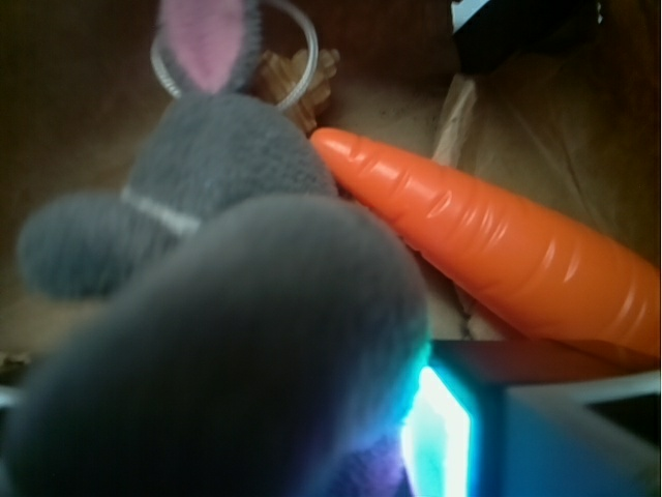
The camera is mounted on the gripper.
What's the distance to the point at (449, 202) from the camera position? 6.3 cm
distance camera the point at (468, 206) 6.3 cm
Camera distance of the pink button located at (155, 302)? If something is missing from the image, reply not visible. not visible
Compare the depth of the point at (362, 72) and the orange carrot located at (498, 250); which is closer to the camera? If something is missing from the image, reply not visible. The orange carrot located at (498, 250)
